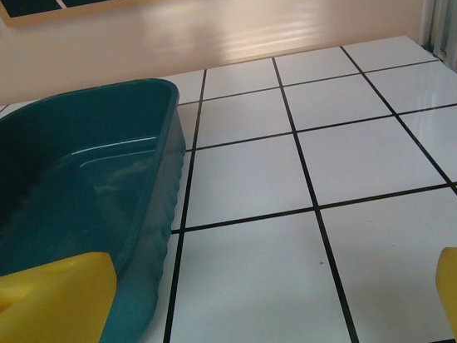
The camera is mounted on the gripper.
Distance from the fingertips to the dark teal tray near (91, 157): 29.1 cm.
